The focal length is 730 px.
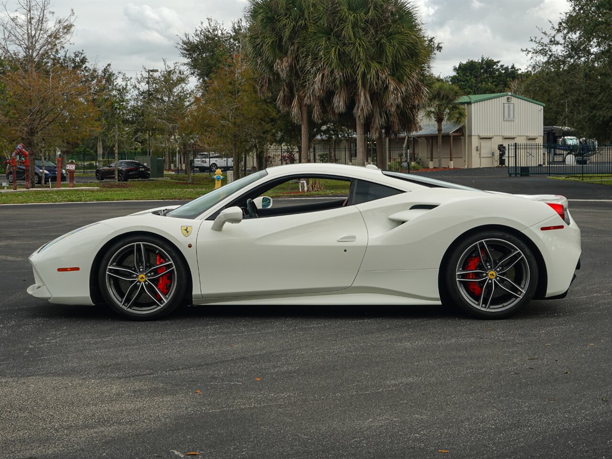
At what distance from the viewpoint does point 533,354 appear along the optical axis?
16.2 ft

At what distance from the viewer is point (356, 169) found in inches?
247

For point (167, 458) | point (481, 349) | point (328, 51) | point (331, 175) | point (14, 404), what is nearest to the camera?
point (167, 458)

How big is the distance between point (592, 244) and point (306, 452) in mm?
8630

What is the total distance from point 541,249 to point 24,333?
4.18 meters

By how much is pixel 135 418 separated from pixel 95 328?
221 centimetres

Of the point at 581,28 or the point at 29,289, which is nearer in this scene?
the point at 29,289

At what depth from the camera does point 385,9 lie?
26391mm

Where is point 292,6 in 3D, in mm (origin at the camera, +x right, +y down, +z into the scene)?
(-522, -8533, 27875)

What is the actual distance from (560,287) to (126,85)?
50082 millimetres

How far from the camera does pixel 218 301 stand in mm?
6043

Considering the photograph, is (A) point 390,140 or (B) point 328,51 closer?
(B) point 328,51

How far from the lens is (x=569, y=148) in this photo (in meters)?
41.3

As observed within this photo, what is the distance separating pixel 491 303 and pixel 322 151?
55499 mm

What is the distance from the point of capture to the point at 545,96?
3170 cm

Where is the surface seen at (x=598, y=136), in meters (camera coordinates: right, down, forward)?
(11.57, -3.68, 28.73)

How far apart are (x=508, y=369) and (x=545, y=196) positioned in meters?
2.71

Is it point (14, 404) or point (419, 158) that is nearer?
point (14, 404)

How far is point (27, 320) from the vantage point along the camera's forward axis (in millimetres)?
6145

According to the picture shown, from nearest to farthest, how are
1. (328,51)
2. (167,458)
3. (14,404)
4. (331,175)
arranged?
(167,458) < (14,404) < (331,175) < (328,51)

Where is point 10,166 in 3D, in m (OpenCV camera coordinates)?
(-15.37, -3.29, 37.78)

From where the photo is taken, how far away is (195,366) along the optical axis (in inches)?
186

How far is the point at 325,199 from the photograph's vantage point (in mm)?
6918
